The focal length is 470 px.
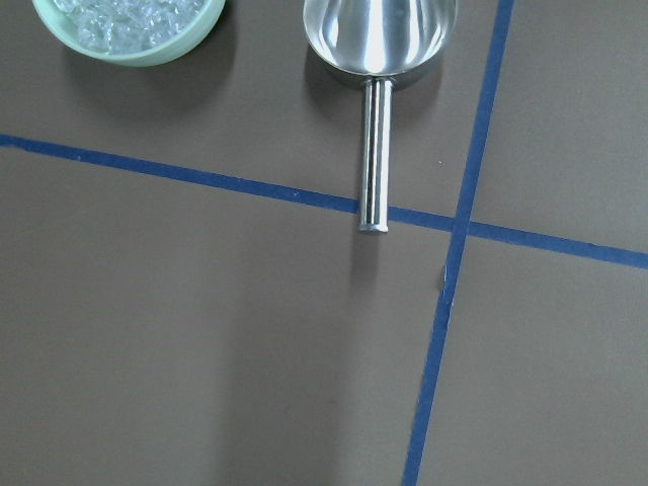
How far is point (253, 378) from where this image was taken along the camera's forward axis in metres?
0.334

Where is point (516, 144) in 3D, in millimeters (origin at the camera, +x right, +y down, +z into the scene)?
(131, -66, 319)

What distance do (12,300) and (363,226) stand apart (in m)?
0.280

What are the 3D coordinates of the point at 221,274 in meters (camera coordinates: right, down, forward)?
(-0.075, 0.024, 0.339)

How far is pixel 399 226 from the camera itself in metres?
0.327

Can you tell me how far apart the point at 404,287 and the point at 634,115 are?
191 millimetres

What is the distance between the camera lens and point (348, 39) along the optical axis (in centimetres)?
30.9

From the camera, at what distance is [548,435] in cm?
31.1

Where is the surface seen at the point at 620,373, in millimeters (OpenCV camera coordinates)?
(194, 87, 307)

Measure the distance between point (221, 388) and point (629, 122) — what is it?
0.335 metres

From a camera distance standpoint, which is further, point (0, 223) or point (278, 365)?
point (0, 223)

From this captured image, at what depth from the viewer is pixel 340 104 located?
33.4cm

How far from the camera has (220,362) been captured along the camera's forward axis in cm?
33.7

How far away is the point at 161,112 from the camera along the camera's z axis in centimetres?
34.8

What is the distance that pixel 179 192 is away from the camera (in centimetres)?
34.5

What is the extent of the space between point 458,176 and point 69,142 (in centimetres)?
29.0

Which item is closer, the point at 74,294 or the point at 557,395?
the point at 557,395

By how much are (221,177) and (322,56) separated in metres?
0.113

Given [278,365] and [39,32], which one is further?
[39,32]

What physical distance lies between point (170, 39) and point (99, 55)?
48 mm

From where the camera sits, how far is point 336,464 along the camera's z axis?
32.5 centimetres
